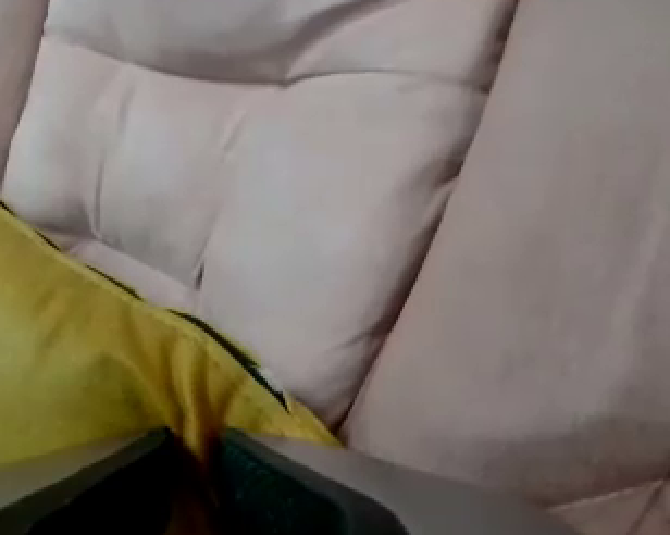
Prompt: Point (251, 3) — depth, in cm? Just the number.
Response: 14.7

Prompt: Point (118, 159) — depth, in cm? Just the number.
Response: 18.2

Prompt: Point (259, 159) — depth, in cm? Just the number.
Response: 17.0

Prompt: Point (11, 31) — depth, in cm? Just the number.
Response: 15.0

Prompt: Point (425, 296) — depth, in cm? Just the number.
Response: 13.6

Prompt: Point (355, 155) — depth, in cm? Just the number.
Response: 15.5

